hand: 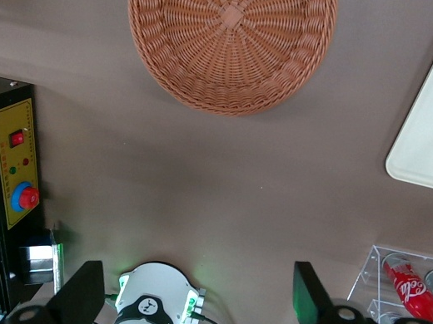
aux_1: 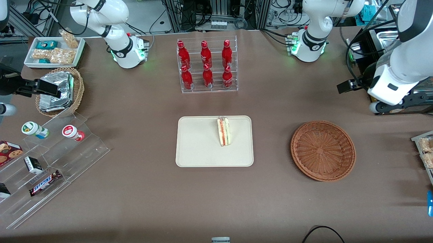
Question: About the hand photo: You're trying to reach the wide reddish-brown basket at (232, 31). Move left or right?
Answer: right

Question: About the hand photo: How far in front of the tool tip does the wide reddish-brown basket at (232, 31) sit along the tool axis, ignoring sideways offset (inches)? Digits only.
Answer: 14.9

